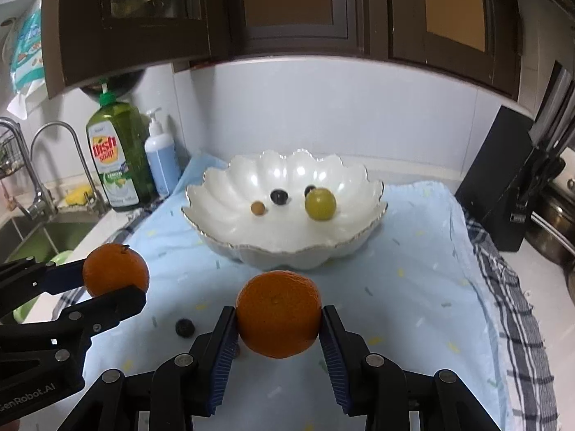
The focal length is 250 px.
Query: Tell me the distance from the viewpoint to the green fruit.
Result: About 36.5 cm
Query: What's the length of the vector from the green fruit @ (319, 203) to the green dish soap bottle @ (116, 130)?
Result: About 38.2 cm
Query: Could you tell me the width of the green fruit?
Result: About 4.6 cm
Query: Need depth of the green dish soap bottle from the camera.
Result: About 35.6 cm
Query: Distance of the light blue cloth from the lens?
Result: About 27.5 cm
